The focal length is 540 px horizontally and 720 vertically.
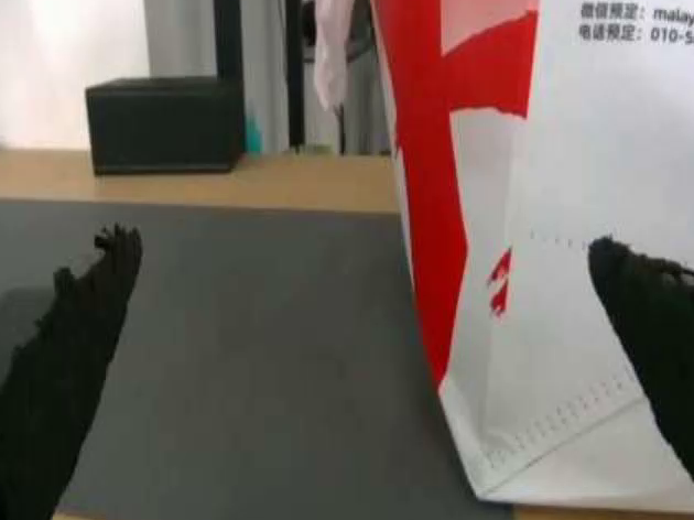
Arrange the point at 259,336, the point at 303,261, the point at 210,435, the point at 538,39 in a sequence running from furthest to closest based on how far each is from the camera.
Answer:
1. the point at 303,261
2. the point at 259,336
3. the point at 210,435
4. the point at 538,39

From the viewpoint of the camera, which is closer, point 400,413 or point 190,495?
point 190,495

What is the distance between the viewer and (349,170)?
0.754 metres

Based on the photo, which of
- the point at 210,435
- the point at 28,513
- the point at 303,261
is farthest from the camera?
the point at 303,261

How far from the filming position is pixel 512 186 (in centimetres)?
22.5

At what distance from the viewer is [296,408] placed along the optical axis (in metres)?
0.317

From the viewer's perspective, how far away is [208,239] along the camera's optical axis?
0.539m

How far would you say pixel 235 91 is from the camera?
754 millimetres

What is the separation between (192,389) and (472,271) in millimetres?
185

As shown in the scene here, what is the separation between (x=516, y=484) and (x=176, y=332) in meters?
0.248

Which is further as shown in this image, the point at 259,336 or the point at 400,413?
the point at 259,336

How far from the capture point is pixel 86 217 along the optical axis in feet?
1.940

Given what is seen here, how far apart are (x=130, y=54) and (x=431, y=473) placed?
78.2cm

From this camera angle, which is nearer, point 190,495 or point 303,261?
point 190,495

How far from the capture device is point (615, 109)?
21.1cm

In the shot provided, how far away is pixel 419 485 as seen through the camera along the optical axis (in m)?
0.268

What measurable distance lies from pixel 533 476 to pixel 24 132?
3.196 ft

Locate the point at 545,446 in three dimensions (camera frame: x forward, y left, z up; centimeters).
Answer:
(24.1, -8.8, -6.2)

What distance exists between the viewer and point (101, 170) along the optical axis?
2.439 ft

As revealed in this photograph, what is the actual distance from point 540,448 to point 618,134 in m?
0.106

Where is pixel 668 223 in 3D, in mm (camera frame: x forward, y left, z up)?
(215, -126, 11)

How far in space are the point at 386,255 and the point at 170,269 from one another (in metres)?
0.198

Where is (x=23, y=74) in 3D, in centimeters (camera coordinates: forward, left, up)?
(89.1, 56.4, 24.3)
